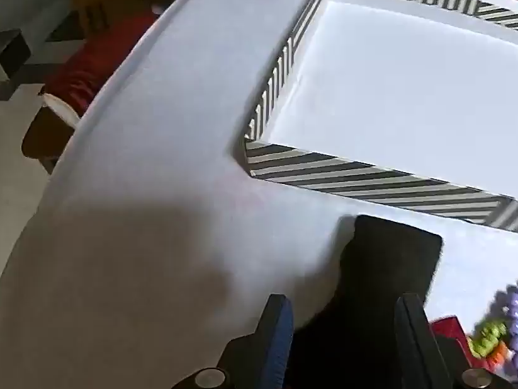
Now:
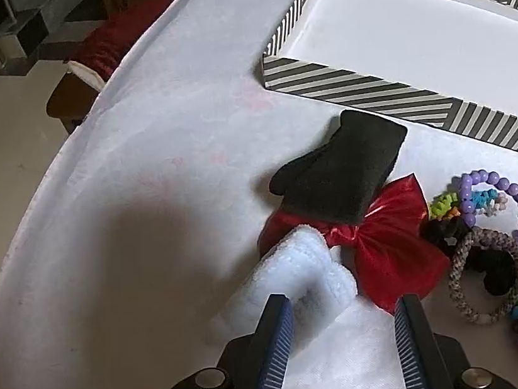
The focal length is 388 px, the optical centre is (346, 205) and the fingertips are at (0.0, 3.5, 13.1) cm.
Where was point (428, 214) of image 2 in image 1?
[471, 351]
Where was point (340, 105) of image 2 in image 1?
[354, 201]
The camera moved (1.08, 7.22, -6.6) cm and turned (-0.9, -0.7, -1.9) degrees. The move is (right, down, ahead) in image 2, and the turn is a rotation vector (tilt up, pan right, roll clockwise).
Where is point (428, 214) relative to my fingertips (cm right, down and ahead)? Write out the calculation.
In image 1: (471, 351)
Lens distortion: too large to triangulate
Depth ~ 23.0 cm
Right of the camera = (x - centre x) * depth / focal length = (428 - 346) * 23.0 / 388 = 4.9 cm
Down from the camera = (y - centre y) * depth / focal length = (214 - 205) * 23.0 / 388 = 0.5 cm
Offset = (right, down, depth) - fingertips = (4.9, 0.5, 23.0) - (0.0, 3.5, 13.1) = (4.9, -3.0, 9.9) cm
Between the fingers? no
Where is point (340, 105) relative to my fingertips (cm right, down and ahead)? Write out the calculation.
In image 1: (354, 201)
Lens distortion: small
With the camera's turn undone = (354, 201) rotated by (0.9, 0.7, 1.9) degrees = (359, 195)
Parallax in y = 195 - 105 = 90 px
Pixels from centre = 195 - 205 = -10 px
Depth = (focal length * move down - pixels from centre * move ahead) / parallax = (388 * 7.22 - (-10) * (-6.6)) / 90 = (2801.36 - 66) / 90 = 2735.36 / 90 = 30.4 cm
Right of the camera ~ -0.4 cm
Down from the camera ~ -8.0 cm
Offset = (right, down, depth) - fingertips = (-0.4, -8.0, 30.4) - (0.0, 3.5, 13.1) = (-0.4, -11.5, 17.3) cm
Between the fingers? no
